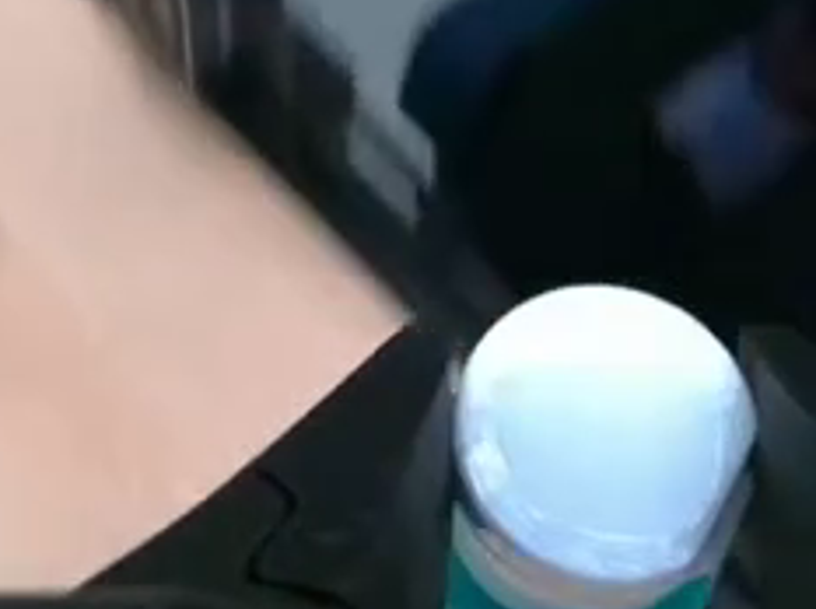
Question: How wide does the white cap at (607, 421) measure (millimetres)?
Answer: 26 millimetres

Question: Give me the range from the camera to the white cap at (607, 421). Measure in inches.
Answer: 4.0 inches

